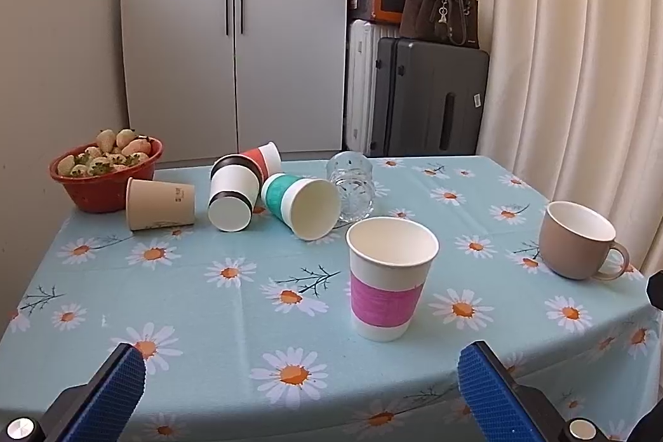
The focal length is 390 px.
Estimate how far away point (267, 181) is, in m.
0.52
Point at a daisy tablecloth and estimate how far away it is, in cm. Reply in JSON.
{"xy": [239, 322], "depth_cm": 35.4}
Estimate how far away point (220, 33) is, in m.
1.52
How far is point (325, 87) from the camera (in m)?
1.74
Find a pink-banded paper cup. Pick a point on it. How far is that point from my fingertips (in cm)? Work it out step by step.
Where the fingertips would meet: at (303, 340), depth ≈ 13.1 cm
Pink-banded paper cup: at (390, 281), depth ≈ 29.2 cm
Forward = object depth − fingertip depth = 29.2 − 13.1 = 16.1 cm
Right of the fingertips ≈ 6.5 cm
Down from the fingertips ≈ -0.2 cm
Distance = √(forward² + right² + down²) = √(16.1² + 6.5² + (-0.2)²) = 17.4 cm
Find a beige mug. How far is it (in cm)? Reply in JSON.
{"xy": [579, 241], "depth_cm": 36.8}
